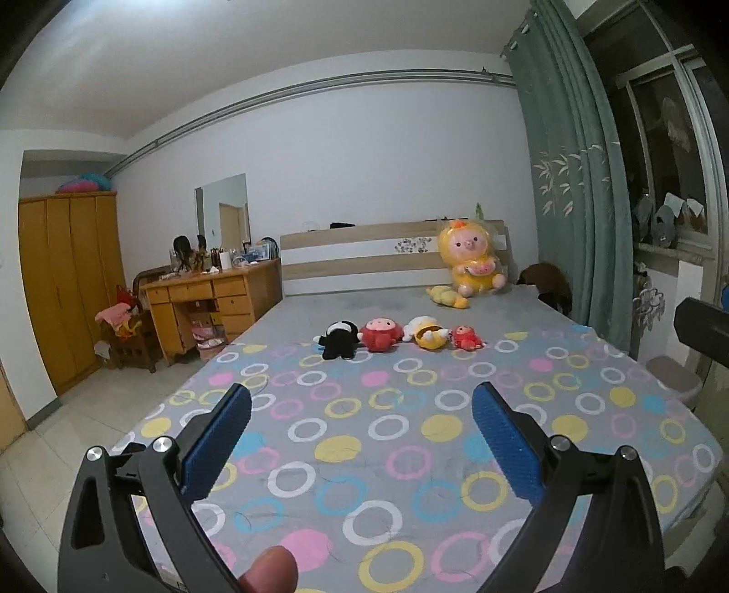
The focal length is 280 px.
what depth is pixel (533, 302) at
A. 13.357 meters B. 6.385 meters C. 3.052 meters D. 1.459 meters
D. 1.459 meters
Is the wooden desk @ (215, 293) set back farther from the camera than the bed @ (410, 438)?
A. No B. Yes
B. Yes
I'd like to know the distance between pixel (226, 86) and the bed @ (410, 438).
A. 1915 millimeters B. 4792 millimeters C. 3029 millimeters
C. 3029 millimeters
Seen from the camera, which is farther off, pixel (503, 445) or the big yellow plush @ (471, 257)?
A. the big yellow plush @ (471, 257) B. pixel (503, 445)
A. the big yellow plush @ (471, 257)
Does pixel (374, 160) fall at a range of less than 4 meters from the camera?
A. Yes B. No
A. Yes
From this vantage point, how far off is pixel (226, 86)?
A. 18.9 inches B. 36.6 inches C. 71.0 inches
C. 71.0 inches
